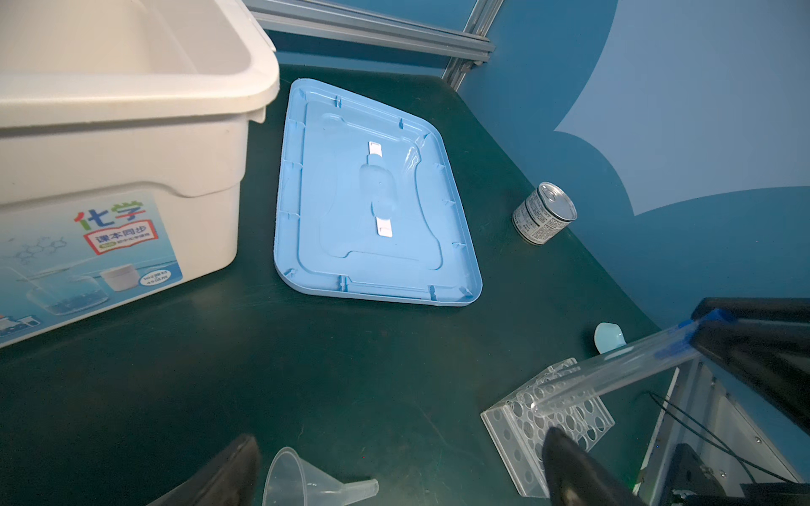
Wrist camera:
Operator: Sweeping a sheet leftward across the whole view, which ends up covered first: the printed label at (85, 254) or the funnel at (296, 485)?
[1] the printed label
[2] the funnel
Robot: 2
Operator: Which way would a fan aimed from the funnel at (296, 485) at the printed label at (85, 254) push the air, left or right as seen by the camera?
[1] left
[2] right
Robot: 1
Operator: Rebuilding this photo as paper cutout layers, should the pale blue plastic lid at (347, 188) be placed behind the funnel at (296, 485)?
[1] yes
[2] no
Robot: 1
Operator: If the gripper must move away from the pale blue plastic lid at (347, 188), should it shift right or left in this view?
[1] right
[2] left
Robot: 1
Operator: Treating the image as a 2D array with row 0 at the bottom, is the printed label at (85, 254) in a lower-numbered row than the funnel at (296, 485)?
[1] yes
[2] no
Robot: 2
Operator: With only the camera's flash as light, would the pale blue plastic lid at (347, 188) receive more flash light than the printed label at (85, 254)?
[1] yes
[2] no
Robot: 2
